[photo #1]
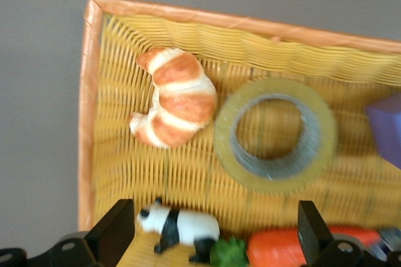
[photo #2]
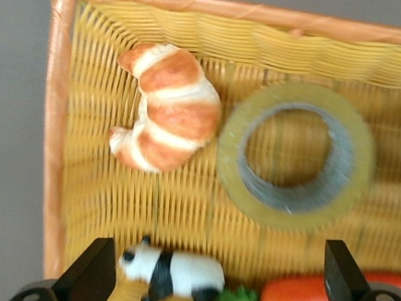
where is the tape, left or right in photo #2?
right
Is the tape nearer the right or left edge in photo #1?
right
